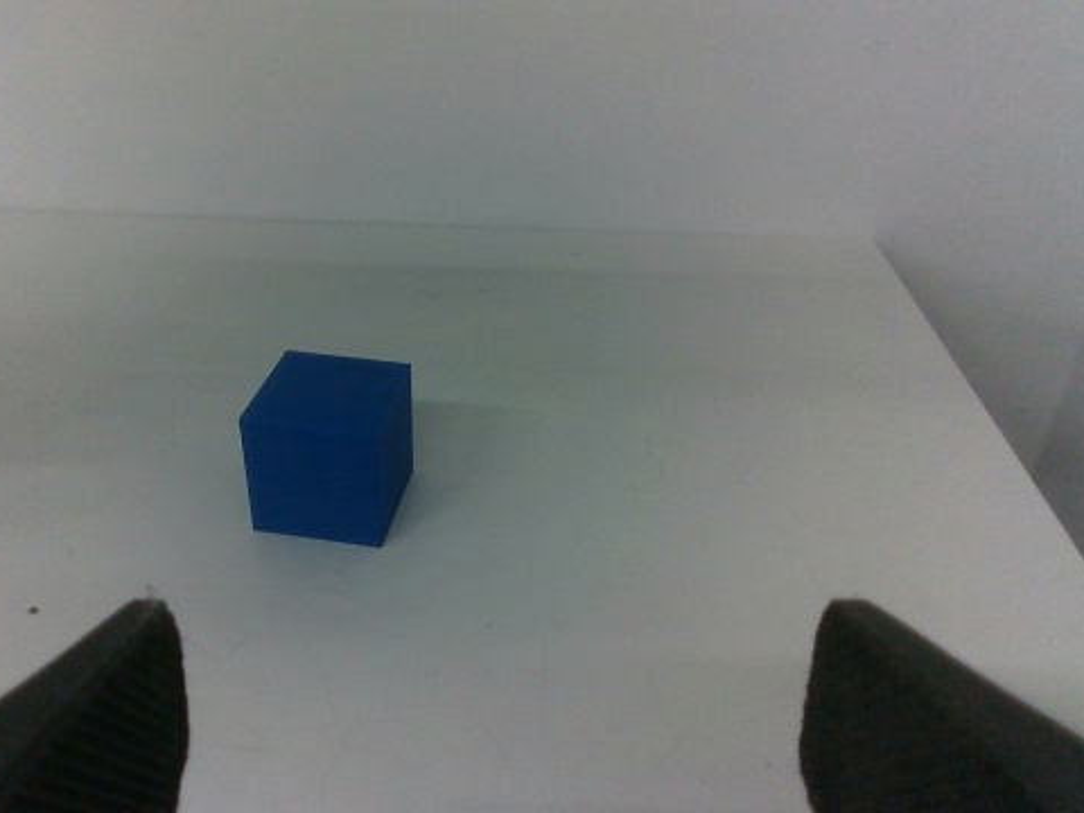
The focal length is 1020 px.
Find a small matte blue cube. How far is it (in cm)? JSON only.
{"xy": [330, 409], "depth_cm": 36.1}
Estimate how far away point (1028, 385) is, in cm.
68.0
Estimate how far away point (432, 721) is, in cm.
32.2
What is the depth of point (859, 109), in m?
0.590
